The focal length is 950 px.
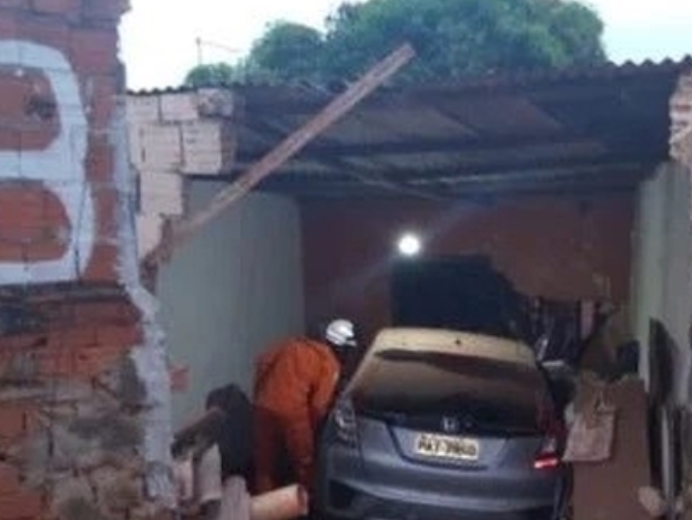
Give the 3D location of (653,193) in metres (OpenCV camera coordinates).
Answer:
(2.52, -0.54, 7.65)

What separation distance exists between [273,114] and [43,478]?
227 cm

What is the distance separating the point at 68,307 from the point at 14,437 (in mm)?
627

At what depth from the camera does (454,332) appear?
23.6ft

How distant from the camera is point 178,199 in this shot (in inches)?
212

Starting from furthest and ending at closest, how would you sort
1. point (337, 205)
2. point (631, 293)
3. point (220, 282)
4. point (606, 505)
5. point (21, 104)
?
point (337, 205) > point (631, 293) > point (220, 282) > point (606, 505) > point (21, 104)

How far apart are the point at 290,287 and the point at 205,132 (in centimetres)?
621

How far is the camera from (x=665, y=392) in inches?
230

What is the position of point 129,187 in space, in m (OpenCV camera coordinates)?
(-1.00, -0.33, 4.53)

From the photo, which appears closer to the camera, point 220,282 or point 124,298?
point 124,298

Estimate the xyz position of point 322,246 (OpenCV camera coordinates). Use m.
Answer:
(-0.29, -0.16, 12.04)

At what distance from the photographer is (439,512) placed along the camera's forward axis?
5.78 m

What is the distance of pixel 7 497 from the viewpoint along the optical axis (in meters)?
4.30

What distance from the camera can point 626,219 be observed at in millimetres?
10638

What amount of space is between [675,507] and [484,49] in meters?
11.8

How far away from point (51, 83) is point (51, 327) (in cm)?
108

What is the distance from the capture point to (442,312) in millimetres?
11808

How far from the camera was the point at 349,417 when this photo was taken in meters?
6.11

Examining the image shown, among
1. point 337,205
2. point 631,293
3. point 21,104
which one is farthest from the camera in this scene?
point 337,205

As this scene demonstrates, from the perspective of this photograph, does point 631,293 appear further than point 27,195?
Yes

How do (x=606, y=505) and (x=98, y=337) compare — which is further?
(x=606, y=505)

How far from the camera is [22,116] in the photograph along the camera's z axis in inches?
169

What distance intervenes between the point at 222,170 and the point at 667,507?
313 centimetres
